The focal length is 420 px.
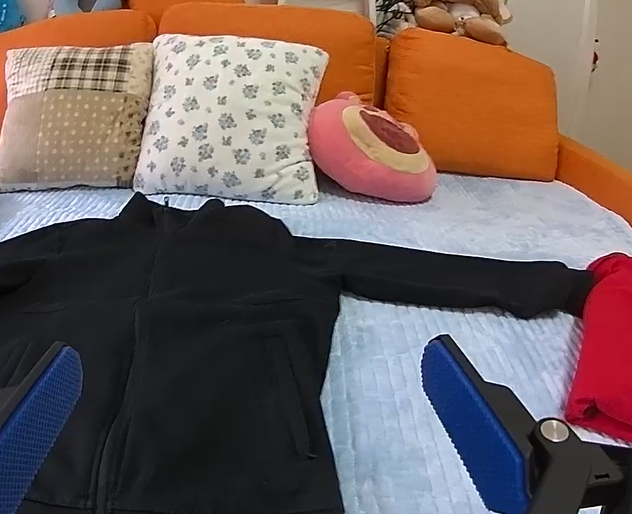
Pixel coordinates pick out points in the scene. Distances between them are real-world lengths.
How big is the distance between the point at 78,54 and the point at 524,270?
104.4 centimetres

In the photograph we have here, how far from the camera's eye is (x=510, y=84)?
1111 mm

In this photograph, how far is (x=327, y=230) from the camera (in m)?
0.807

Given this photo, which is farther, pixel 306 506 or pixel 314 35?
pixel 314 35

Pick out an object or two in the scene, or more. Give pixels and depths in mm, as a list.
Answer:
- jacket [185,381]: 408 mm

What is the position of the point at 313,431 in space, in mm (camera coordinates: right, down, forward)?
(2, 164, 376)

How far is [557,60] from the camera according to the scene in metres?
1.393

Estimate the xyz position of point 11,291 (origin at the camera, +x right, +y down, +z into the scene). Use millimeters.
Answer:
(-448, 62, 511)

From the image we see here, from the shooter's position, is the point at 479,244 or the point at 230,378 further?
the point at 479,244

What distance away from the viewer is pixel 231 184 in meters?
0.871

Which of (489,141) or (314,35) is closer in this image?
(314,35)

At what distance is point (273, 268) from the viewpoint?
609 mm

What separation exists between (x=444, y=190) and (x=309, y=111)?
41.4 centimetres

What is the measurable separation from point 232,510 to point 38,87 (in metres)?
0.929

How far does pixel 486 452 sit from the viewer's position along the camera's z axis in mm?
83

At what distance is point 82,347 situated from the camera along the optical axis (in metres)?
0.441

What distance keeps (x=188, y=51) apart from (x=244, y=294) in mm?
624

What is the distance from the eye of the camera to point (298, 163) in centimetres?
89.8
